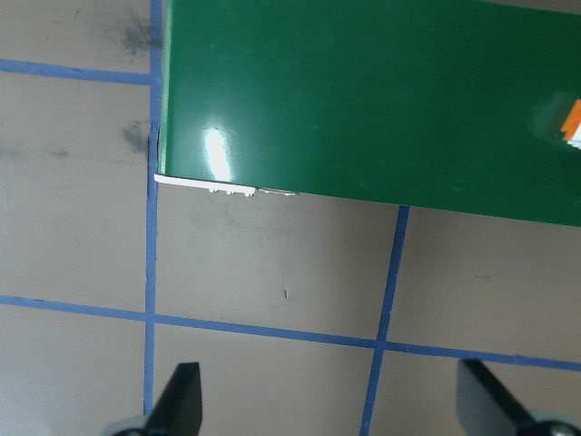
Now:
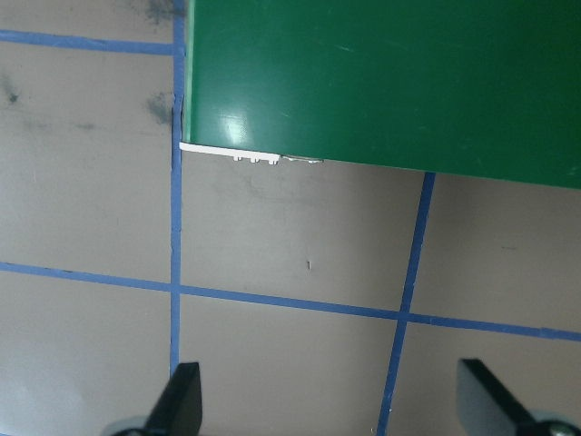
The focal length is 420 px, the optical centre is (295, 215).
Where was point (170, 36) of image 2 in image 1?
[147, 66]
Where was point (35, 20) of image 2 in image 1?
[9, 47]
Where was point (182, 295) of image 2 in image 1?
[156, 325]
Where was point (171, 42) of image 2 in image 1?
[147, 72]
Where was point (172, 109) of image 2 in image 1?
[149, 138]
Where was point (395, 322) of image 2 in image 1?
[372, 350]
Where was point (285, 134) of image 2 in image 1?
[261, 168]
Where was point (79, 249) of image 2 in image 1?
[50, 278]
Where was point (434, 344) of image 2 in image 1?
[411, 372]
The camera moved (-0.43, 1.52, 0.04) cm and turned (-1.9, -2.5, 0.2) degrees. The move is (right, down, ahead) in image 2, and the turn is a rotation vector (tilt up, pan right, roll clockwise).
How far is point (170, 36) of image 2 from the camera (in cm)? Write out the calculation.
In image 1: (147, 66)
Lens distortion: small
Without the rotation = (147, 66) rotated by (1.9, 2.5, -0.2) degrees = (165, 53)
Parallax in y = 53 - 36 = 17 px
Pixels from centre = 53 - 215 = -162 px
Depth = (focal length · move down - pixels from centre · move ahead) / parallax = (420 · 1.52 - (-162) · 0.04) / 17 = (638.4 - (-6.48)) / 17 = 644.88 / 17 = 37.9 cm
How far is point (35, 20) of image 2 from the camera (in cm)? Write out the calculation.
In image 1: (9, 47)
Lens distortion: small
Without the rotation = (9, 47) rotated by (1.9, 2.5, -0.2) degrees = (31, 37)
Parallax in y = 37 - 20 = 17 px
Pixels from centre = 37 - 215 = -178 px
Depth = (focal length · move down - pixels from centre · move ahead) / parallax = (420 · 1.52 - (-178) · 0.04) / 17 = (638.4 - (-7.12)) / 17 = 645.52 / 17 = 38.0 cm
